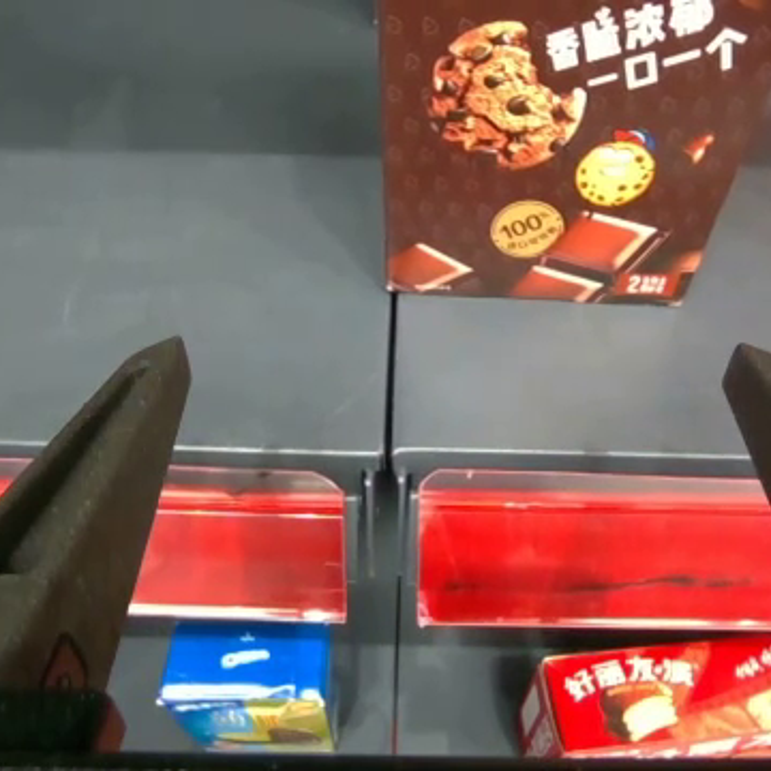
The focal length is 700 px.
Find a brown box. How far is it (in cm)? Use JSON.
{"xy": [575, 108], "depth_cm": 17.3}
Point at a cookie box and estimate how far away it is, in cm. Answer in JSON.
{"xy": [737, 697], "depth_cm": 44.7}
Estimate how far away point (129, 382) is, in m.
0.10
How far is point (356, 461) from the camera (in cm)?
18.8
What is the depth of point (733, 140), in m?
0.18
